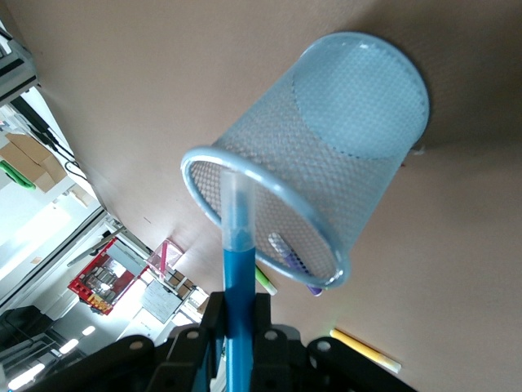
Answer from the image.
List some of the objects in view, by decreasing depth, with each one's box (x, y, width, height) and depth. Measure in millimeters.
1. clear plastic box: [146, 239, 38, 40], 1025 mm
2. green marker: [255, 265, 22, 31], 605 mm
3. purple marker: [268, 233, 54, 63], 173 mm
4. mesh pen cup: [182, 33, 247, 254], 115 mm

